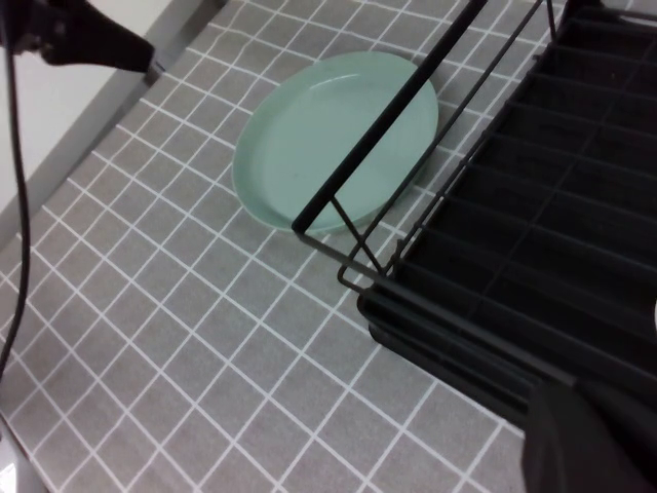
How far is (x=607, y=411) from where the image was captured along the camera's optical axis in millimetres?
102

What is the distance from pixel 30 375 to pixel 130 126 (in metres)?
0.253

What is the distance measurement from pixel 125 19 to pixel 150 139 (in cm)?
19.7

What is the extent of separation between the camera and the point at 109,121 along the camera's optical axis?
63.6 cm

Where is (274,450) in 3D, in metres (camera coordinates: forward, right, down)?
(0.420, -0.035, 0.128)

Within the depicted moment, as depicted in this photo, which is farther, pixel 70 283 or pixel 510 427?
pixel 70 283

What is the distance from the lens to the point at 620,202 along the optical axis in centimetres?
38.7

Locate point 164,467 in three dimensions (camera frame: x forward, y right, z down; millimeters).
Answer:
(447, -115, 148)

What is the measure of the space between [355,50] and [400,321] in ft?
0.898

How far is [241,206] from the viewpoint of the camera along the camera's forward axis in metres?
0.524

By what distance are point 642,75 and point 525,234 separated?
0.458 feet

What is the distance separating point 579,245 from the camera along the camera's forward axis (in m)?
0.385

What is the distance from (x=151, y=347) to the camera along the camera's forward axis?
19.59 inches

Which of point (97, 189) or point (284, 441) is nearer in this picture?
point (284, 441)

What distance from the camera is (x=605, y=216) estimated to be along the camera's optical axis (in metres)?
0.387

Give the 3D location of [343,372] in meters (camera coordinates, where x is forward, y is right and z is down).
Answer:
(0.424, 0.011, 0.077)

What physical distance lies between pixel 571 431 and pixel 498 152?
0.369m

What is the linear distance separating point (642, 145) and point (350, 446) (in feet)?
0.874

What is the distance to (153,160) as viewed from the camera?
0.588m

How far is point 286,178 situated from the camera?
517 mm
